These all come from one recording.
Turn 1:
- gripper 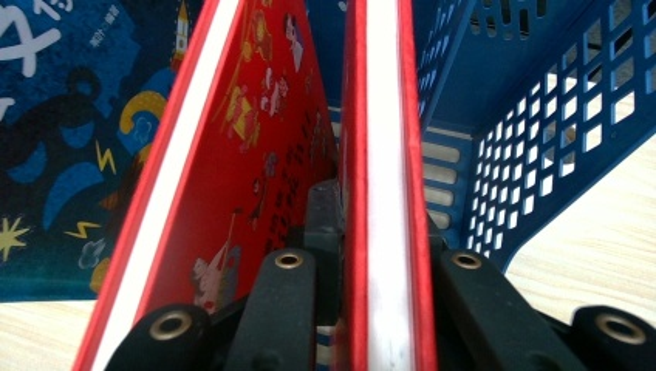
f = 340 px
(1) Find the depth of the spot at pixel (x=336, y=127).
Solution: 35cm
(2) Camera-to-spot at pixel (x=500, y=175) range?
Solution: 26cm
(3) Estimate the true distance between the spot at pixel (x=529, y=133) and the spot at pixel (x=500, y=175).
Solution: 4cm
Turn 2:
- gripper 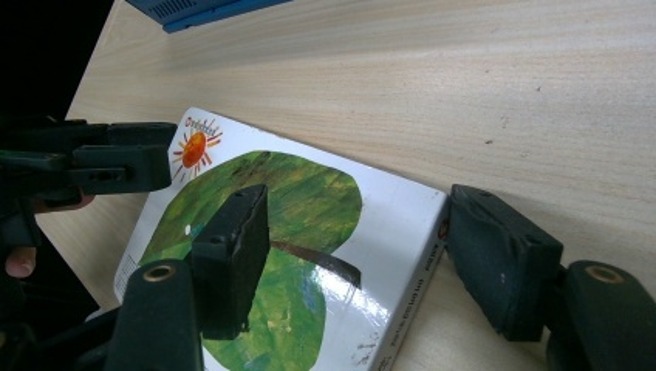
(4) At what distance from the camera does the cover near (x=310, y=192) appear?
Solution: 13cm
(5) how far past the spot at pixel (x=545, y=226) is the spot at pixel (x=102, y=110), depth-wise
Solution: 26cm
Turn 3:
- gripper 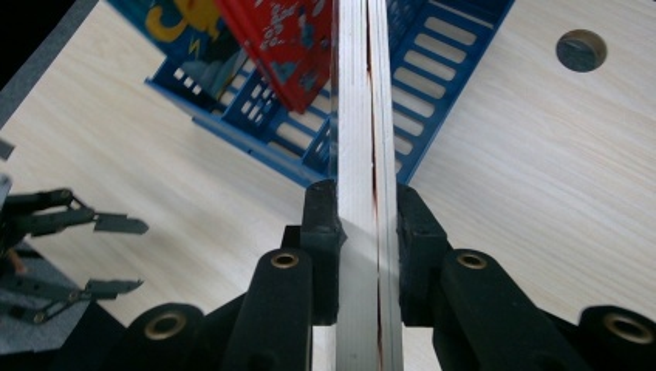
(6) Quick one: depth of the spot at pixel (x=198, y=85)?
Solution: 35cm
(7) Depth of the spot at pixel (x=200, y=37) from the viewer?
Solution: 32cm
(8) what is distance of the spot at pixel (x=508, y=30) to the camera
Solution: 37cm
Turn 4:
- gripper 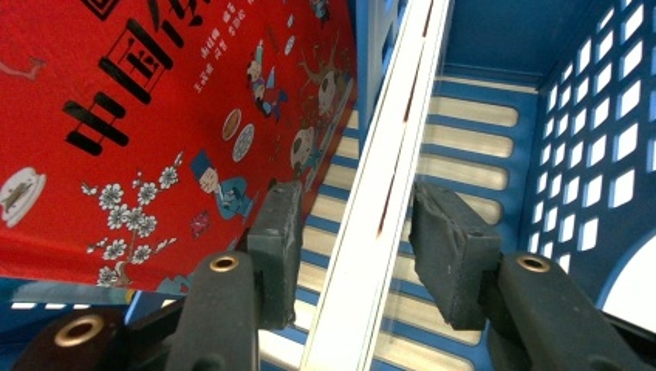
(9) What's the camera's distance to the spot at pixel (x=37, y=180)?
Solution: 7cm
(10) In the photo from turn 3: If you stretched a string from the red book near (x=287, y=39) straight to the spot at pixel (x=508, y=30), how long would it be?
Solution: 26cm
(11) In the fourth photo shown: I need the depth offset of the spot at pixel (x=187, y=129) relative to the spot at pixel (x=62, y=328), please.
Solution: 6cm
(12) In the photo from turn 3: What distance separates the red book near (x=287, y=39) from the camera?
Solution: 27cm
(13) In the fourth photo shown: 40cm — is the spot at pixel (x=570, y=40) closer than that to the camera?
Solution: Yes
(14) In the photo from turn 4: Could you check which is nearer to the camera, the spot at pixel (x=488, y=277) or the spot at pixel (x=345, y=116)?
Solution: The spot at pixel (x=488, y=277)
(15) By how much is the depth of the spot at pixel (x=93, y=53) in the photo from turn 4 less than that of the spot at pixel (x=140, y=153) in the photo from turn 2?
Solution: 8cm
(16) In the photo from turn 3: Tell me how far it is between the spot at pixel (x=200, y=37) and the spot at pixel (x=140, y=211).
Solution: 21cm
